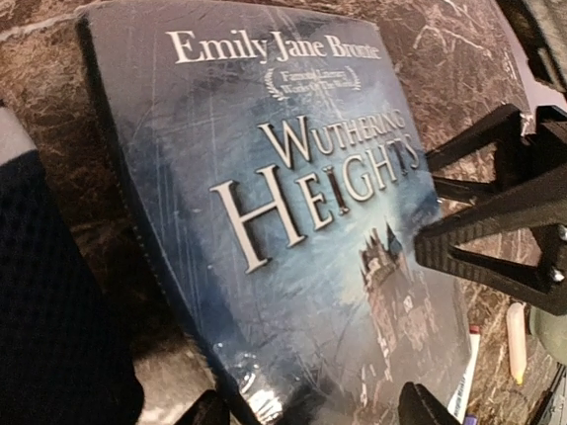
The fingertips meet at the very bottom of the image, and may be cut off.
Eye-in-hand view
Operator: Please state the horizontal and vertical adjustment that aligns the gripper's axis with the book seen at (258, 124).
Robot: 1.8 cm left, 7.4 cm up
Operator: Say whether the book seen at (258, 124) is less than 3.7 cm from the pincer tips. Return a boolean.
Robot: False
